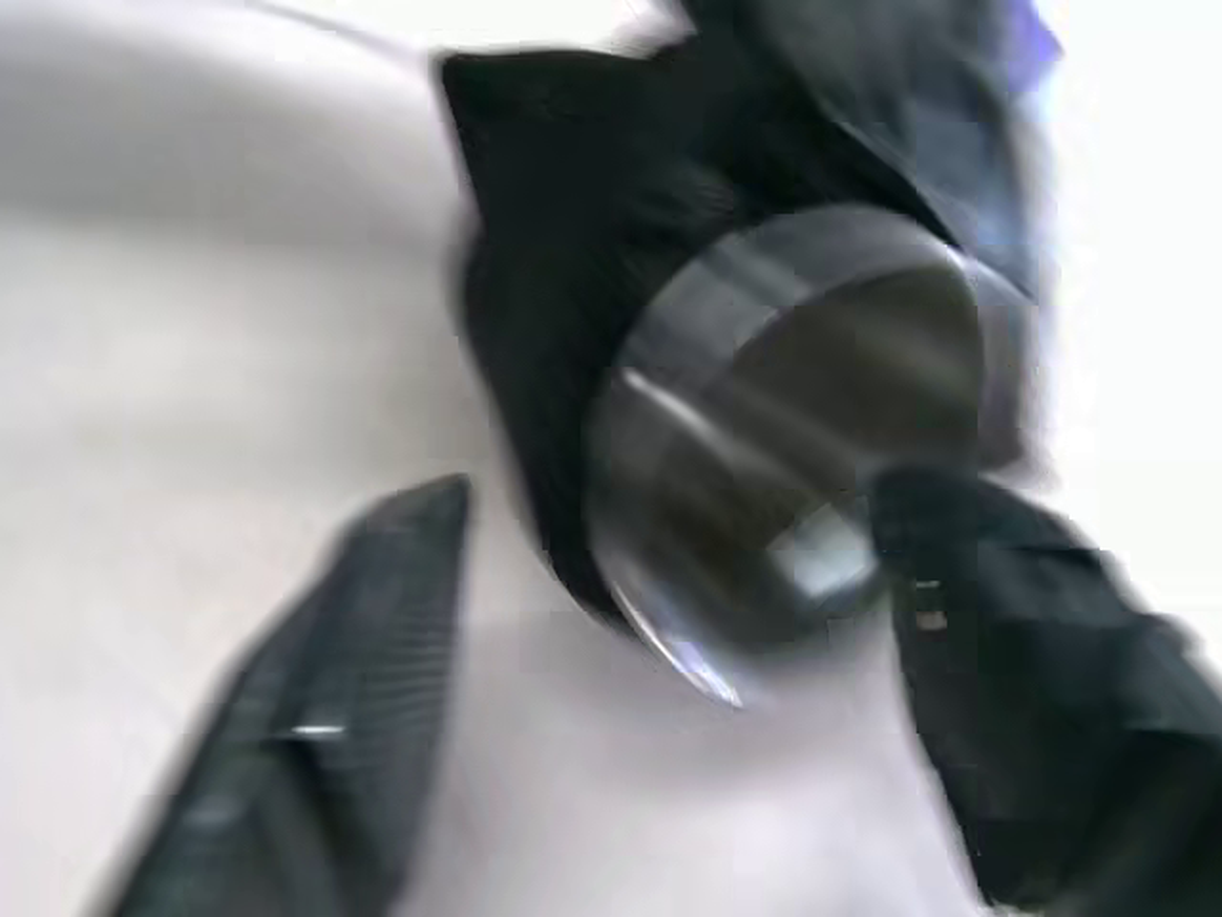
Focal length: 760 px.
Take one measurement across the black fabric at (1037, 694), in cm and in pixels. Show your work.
Actual span: about 2.8 cm
Opposite edges: (915, 721), (1188, 663)
Apparent span = sqrt((1188 - 915)^2 + (721 - 663)^2) = 279 px
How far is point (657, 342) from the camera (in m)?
0.099
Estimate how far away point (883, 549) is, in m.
0.091
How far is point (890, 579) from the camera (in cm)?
9.0
